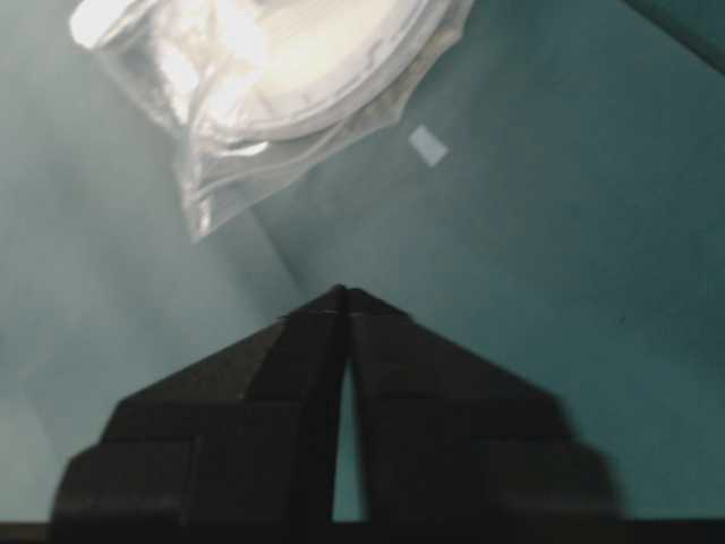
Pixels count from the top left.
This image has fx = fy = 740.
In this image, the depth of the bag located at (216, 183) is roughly 0.348 metres.
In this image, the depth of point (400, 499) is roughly 0.077 metres.
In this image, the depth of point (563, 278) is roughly 0.262 metres.
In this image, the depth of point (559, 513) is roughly 0.075 metres.
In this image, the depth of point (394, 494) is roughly 0.077 metres.
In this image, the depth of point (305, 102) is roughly 0.324 metres.
